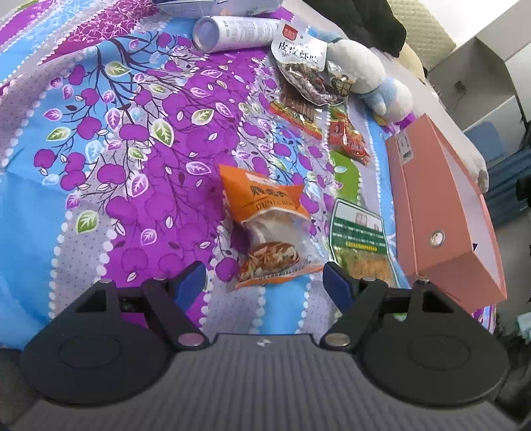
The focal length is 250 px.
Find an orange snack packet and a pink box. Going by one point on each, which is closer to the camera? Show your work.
Orange snack packet: pixel (282, 252), depth ~ 17.8 cm
Pink box: pixel (447, 243), depth ~ 25.6 cm
Compare the depths: 17.8 < 25.6
Closer to the camera: orange snack packet
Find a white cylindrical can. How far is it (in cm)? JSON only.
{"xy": [214, 33], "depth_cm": 27.4}
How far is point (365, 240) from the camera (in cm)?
28.2
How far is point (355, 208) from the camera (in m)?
0.306
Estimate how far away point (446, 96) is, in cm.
167.4
